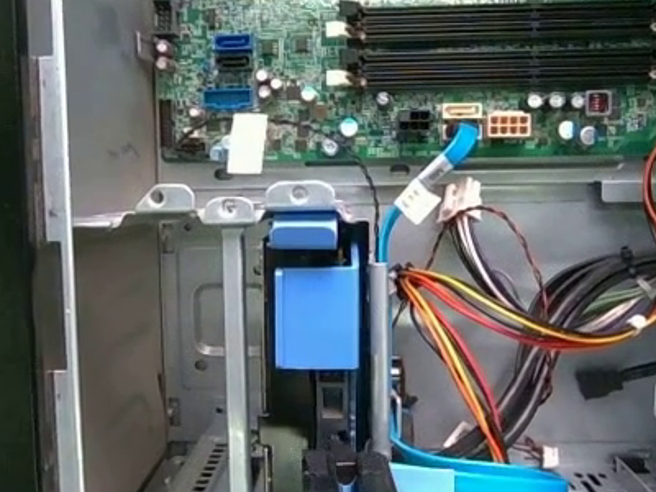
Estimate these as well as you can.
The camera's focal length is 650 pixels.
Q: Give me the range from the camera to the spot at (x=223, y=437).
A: Estimated at 12.5in.
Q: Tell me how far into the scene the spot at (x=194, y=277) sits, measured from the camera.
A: About 12.7in.
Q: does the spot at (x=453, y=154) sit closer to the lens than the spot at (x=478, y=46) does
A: yes
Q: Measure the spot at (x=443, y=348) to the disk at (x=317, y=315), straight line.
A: 3.8in
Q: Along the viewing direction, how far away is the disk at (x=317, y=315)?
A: The depth is 6.5in.
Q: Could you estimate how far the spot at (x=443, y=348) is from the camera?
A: Close to 9.8in.
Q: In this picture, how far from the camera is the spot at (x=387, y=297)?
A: Close to 6.9in.
